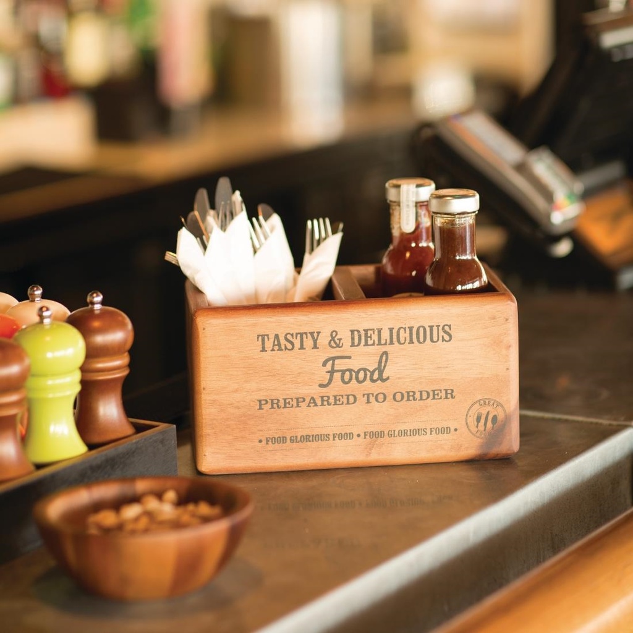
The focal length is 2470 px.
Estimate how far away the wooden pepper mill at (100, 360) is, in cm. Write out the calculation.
Edges: (97, 291), (110, 442)
Real size ≈ 12.1 cm
Apparent size = √((110 − 97)² + (442 − 291)²) = 152 px
Distance from the camera = focal length × real size ÷ apparent size = 2470 × 12.1 ÷ 152 = 196.6 cm
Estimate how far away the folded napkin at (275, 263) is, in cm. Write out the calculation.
Edges: (273, 212), (275, 303)
Real size ≈ 7.9 cm
Apparent size = √((275 − 273)² + (303 − 212)²) = 91 px
Distance from the camera = focal length × real size ÷ apparent size = 2470 × 7.9 ÷ 91 = 214.4 cm
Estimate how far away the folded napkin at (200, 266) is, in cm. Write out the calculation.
Edges: (182, 227), (217, 305)
Real size ≈ 7.2 cm
Apparent size = √((217 − 182)² + (305 − 227)²) = 85 px
Distance from the camera = focal length × real size ÷ apparent size = 2470 × 7.2 ÷ 85 = 209.2 cm
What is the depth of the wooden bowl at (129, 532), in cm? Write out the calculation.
Edges: (36, 526), (252, 511)
Real size ≈ 15.9 cm
Apparent size = √((252 − 36)² + (526 − 511)²) = 217 px
Distance from the camera = focal length × real size ÷ apparent size = 2470 × 15.9 ÷ 217 = 181.0 cm
